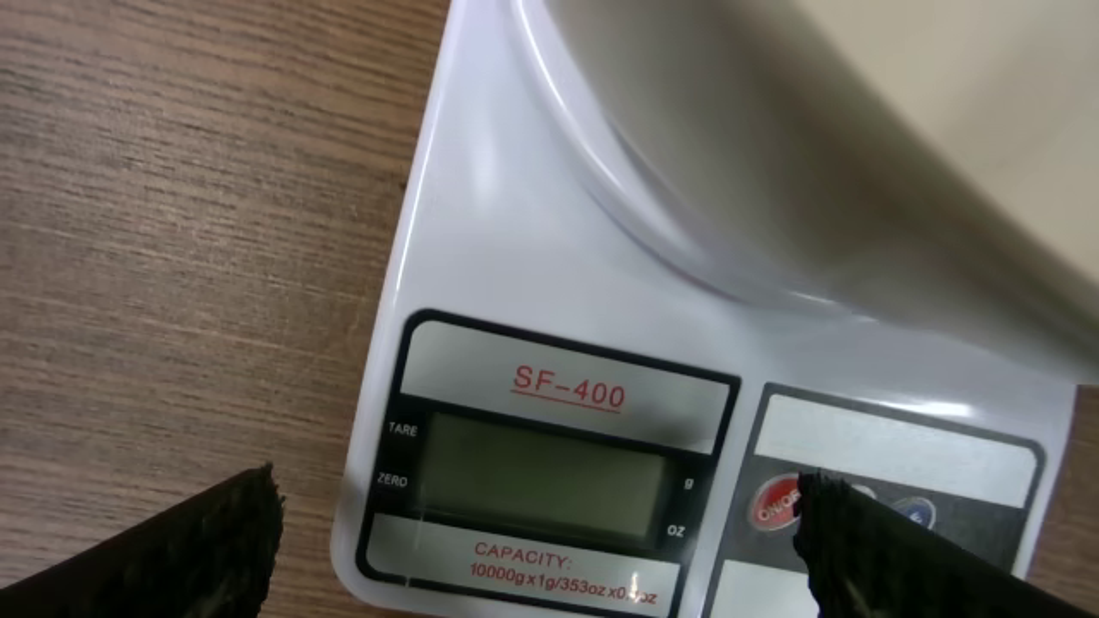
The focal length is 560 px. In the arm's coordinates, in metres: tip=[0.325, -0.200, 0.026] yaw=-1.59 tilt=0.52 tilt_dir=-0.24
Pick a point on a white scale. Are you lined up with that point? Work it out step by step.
White scale: at (601, 409)
Spot straight below the gripper: (536, 484)
Offset right in the image ≈ 0.013 m
Offset up in the image ≈ 0.015 m
Image right, in the arm's axes = (cos(yaw), sin(yaw)) = (cos(-1.59), sin(-1.59)) = (-0.019, -1.000)
Image up, in the arm's axes = (-sin(yaw), cos(yaw)) = (1.000, -0.019)
Move = offset right × image right + offset up × image up = 0.013 × (-0.019, -1.000) + 0.015 × (1.000, -0.019) = (0.015, -0.013) m
Target = tip + move = (0.325, -0.200) + (0.015, -0.013) = (0.340, -0.213) m
Distance to move = √(0.015² + (-0.013)²) = 0.01985 m
Lined up (within 0.02 m)? 0.01985 < 0.02, so yes
